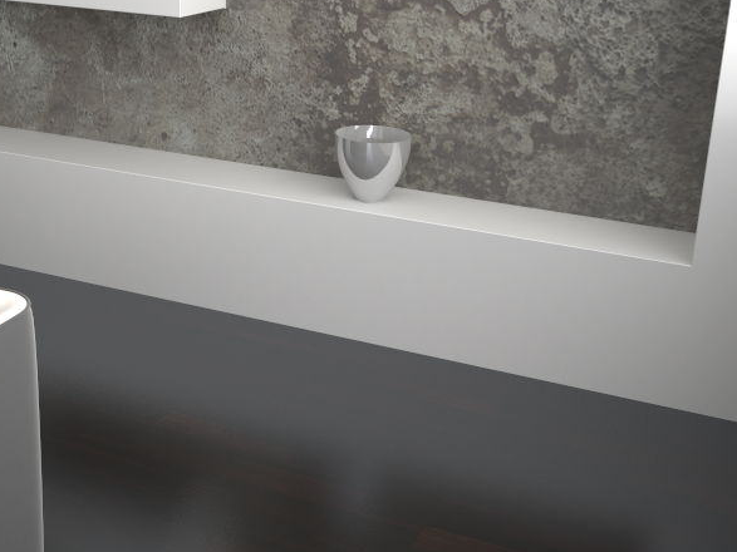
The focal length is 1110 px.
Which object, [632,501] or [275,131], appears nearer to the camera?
[632,501]

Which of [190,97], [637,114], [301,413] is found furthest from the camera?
[190,97]

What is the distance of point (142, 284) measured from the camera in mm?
3401

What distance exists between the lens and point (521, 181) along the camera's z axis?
3.16 meters

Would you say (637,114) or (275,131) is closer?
(637,114)

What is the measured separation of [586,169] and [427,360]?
686 millimetres

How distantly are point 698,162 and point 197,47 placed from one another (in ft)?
4.98

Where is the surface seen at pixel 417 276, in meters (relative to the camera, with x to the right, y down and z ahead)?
(0.13, 0.00, 3.06)

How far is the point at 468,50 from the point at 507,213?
470 mm

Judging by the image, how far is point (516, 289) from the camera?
2972 mm

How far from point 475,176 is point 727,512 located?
3.84 ft

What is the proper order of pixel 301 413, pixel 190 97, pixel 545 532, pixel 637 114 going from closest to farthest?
pixel 545 532 → pixel 301 413 → pixel 637 114 → pixel 190 97

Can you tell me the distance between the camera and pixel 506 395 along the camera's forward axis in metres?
2.93

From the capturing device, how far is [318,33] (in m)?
3.23

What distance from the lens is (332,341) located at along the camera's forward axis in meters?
3.17

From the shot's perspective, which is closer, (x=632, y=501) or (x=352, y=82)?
(x=632, y=501)

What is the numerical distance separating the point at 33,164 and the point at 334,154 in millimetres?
957

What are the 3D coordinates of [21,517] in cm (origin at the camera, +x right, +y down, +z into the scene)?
(-53, 37, 168)

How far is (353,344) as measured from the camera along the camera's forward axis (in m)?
3.17

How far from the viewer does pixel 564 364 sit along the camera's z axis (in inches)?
118

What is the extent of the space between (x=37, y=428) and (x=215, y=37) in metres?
1.93

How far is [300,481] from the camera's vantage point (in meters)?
2.47

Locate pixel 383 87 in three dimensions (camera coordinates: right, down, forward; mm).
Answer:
(44, -554, 3218)
